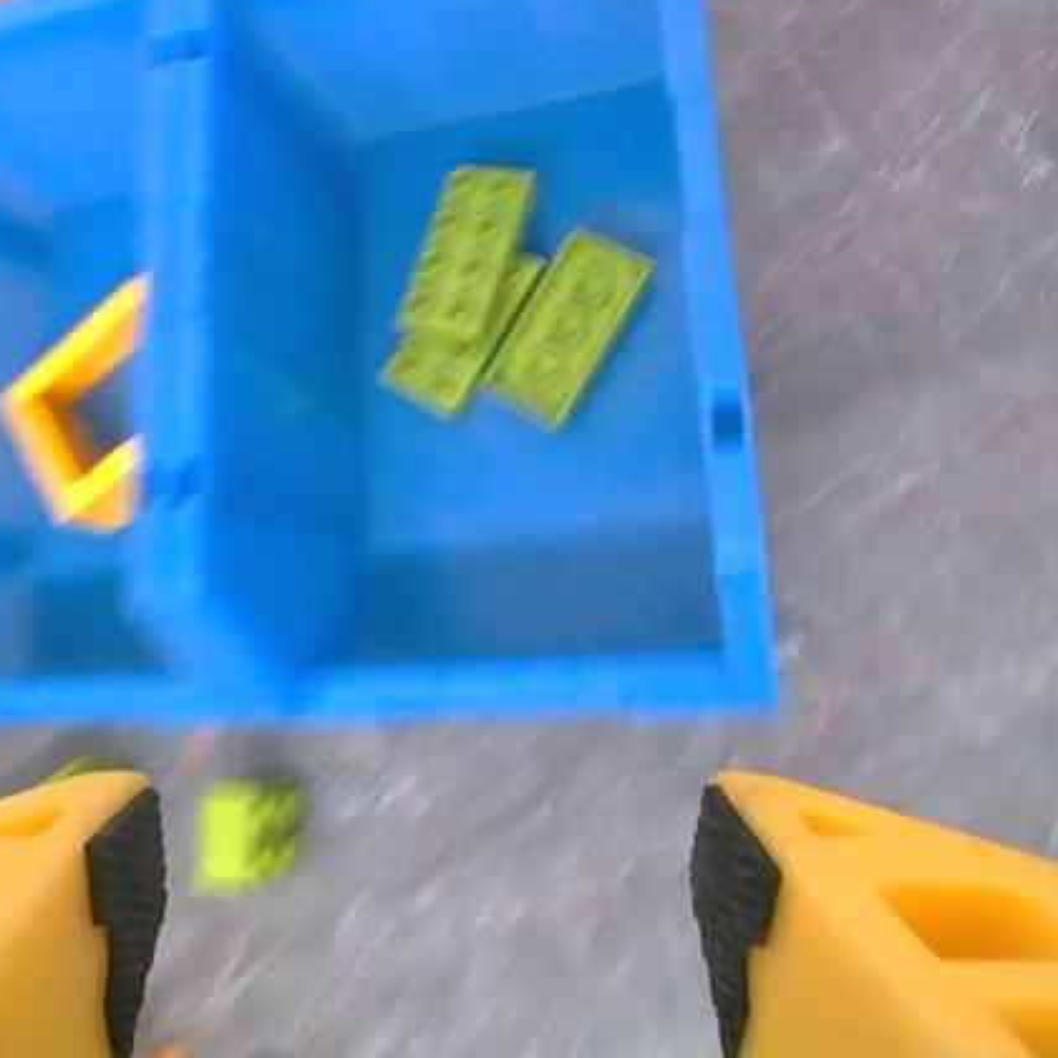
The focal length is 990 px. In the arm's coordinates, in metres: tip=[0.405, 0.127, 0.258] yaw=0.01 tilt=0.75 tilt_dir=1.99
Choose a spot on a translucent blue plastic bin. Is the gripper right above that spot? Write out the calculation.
Translucent blue plastic bin: at (233, 114)
Going straight down, the gripper lands at: (677, 719)
Error right in the image ≈ -0.118 m
Error up in the image ≈ 0.182 m
Image right, in the arm's axes = (cos(yaw), sin(yaw)) = (cos(0.01), sin(0.01)) = (1.000, 0.010)
Image up, in the arm's axes = (-sin(yaw), cos(yaw)) = (-0.010, 1.000)
Move = error right × image right + error up × image up = -0.118 × (1.000, 0.010) + 0.182 × (-0.010, 1.000) = (-0.120, 0.181) m
Goal = tip + move = (0.405, 0.127) + (-0.120, 0.181) = (0.285, 0.308) m
Distance to move = √((-0.120)² + 0.181²) = 0.217 m
Lined up (within 0.02 m)? 0.217 ≥ 0.02, so no
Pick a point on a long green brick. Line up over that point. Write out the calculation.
Long green brick: at (434, 371)
Going straight down, the gripper lands at: (677, 719)
Error right in the image ≈ -0.082 m
Error up in the image ≈ 0.118 m
Image right, in the arm's axes = (cos(yaw), sin(yaw)) = (cos(0.01), sin(0.01)) = (1.000, 0.010)
Image up, in the arm's axes = (-sin(yaw), cos(yaw)) = (-0.010, 1.000)
Move = error right × image right + error up × image up = -0.082 × (1.000, 0.010) + 0.118 × (-0.010, 1.000) = (-0.083, 0.117) m
Goal = tip + move = (0.405, 0.127) + (-0.083, 0.117) = (0.322, 0.244) m
Distance to move = √((-0.083)² + 0.117²) = 0.143 m
Already lined up (within 0.02 m)? 0.143 ≥ 0.02, so no
